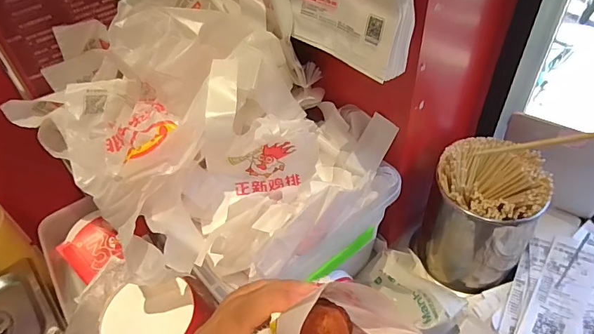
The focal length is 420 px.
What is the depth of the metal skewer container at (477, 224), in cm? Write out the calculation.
Opposite edges: (505, 141), (465, 293)
Physical span ≈ 20.7 cm
Span in pixels = √((505 − 465)² + (293 − 141)²) = 157 px
Distance from the camera = focal length × physical span / span in pixels = 420 × 20.7 / 157 = 55.4 cm
